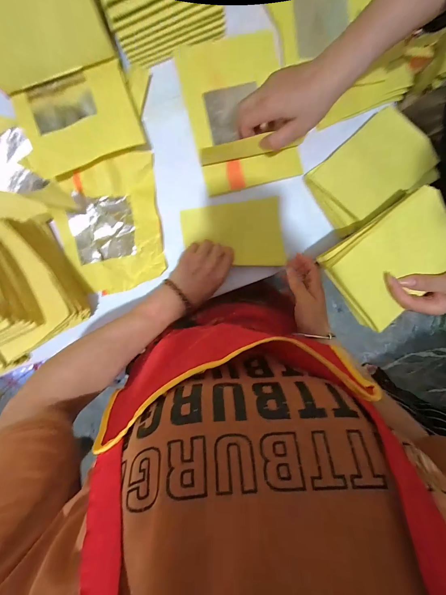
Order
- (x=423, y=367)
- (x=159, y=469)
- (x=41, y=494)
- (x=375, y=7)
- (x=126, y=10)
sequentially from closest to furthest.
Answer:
(x=159, y=469), (x=41, y=494), (x=375, y=7), (x=126, y=10), (x=423, y=367)

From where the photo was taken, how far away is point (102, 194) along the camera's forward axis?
17.30 inches

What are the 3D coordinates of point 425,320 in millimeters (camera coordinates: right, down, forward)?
(1020, 117, 1362)

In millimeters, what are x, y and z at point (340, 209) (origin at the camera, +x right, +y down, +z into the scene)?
(181, -136, 415)

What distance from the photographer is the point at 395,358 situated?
140.3 cm

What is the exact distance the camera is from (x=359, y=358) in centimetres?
135.4

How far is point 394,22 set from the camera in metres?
0.29

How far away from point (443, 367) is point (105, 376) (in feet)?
5.56

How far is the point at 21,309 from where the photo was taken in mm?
337

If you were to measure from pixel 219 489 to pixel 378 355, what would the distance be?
1.47m

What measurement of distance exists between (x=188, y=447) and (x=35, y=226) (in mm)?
419

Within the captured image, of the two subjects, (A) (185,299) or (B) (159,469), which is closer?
(B) (159,469)

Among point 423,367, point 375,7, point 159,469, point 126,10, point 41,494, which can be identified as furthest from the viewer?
point 423,367

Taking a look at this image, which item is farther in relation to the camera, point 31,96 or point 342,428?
point 31,96

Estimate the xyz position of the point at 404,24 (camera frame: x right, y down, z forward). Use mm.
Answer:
(195, -295, 292)

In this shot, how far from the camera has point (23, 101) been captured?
0.38 m

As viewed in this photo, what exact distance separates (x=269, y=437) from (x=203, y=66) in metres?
0.54

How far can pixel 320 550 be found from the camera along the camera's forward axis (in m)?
0.13

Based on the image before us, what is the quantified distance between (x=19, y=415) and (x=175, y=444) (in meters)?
0.19

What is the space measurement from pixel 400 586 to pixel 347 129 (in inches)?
22.37

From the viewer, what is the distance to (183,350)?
10.71 inches

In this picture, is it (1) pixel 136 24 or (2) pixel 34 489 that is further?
(1) pixel 136 24

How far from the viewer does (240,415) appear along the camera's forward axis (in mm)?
174
